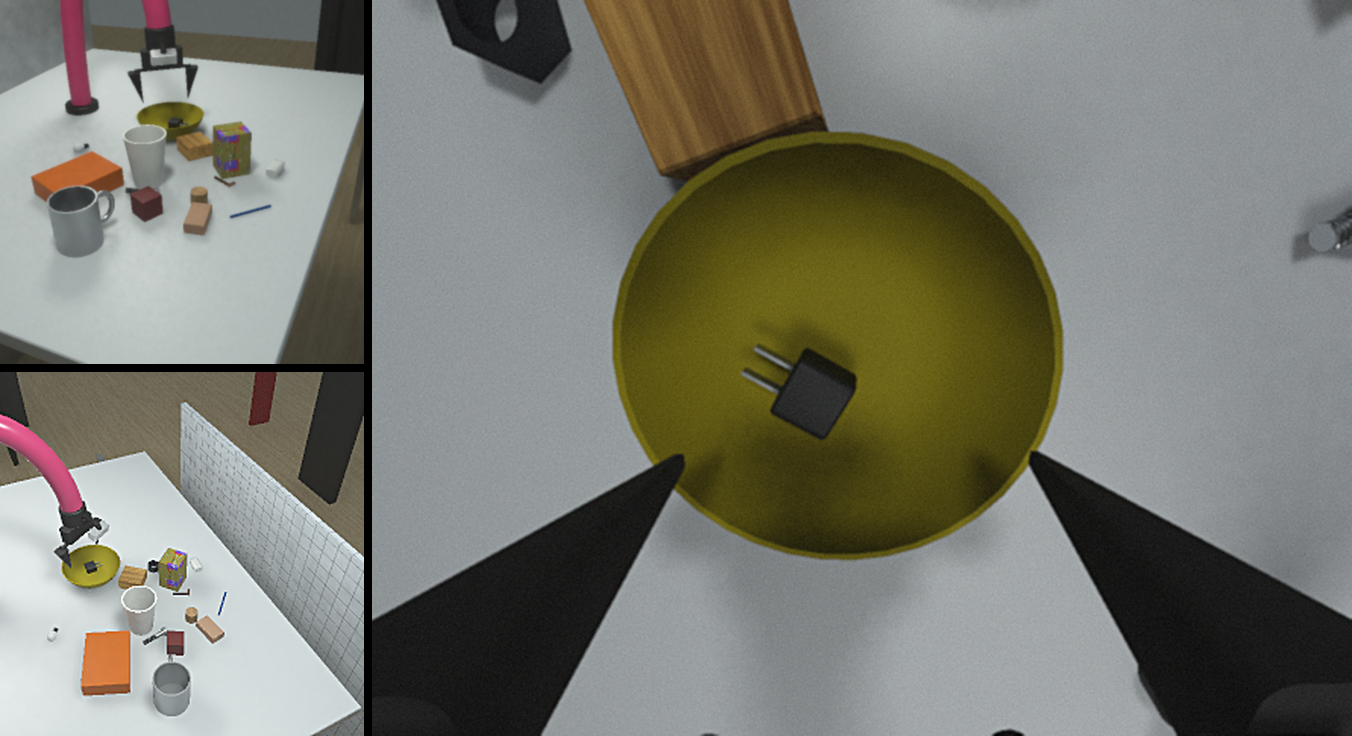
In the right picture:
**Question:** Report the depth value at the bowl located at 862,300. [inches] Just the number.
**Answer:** 7.4

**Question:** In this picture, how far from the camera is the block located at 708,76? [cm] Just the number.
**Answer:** 13.6

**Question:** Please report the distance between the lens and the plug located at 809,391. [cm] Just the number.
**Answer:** 17.7

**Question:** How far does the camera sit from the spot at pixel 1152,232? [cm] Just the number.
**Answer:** 18.1

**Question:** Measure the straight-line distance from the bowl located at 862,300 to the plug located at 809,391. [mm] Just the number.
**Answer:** 47

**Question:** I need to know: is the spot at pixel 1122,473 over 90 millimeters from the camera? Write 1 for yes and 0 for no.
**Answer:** 1

